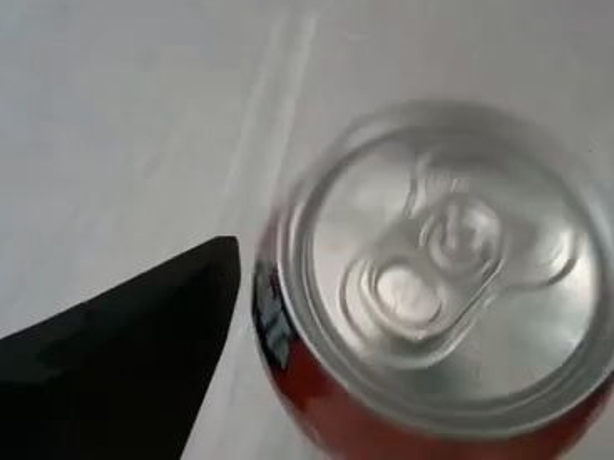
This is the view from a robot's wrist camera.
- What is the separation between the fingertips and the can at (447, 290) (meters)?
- 0.028 meters.
